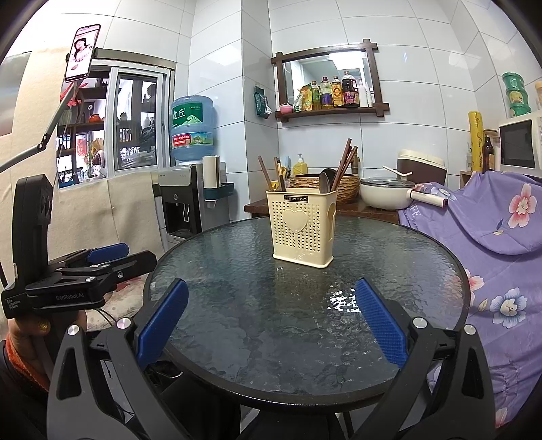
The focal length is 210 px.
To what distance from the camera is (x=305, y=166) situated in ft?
4.47

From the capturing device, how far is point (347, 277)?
37.5 cm

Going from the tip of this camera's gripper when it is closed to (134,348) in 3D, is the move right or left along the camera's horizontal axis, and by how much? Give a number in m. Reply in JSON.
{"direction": "left", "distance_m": 0.055}

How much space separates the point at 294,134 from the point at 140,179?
3.482 feet

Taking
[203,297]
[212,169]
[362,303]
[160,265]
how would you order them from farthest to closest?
[212,169] > [160,265] > [203,297] > [362,303]

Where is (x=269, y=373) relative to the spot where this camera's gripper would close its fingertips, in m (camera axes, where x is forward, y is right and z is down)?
(0.055, -0.003, 0.136)

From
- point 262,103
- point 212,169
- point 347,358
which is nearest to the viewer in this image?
point 347,358

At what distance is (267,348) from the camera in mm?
225

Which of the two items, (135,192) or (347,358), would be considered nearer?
(347,358)

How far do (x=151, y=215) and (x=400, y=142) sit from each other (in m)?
1.61

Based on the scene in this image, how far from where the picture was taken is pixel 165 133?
3.884 ft

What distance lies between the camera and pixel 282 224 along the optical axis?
445 mm

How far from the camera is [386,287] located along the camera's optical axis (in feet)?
1.05

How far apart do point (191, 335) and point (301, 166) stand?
1259mm

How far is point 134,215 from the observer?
1.03m

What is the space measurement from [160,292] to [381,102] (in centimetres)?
141.4

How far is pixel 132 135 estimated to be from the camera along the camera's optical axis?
1014mm

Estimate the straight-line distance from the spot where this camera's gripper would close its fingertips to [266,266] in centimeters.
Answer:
32.5

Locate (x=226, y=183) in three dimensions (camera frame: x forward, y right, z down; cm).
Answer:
(118.9, -26.0, -20.5)

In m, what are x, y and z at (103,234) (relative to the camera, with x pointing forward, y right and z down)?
(0.857, -0.903, 0.088)

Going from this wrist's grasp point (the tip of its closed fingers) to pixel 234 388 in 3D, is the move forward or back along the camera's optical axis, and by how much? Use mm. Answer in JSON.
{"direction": "forward", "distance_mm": 32}

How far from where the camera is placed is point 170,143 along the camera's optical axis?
122.0cm

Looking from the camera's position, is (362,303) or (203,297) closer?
(362,303)

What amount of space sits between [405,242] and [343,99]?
3.203 feet

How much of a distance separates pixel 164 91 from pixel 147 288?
1337mm

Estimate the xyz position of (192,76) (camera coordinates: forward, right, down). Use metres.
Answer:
(1.186, -0.574, -1.040)

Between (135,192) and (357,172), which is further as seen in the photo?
(357,172)
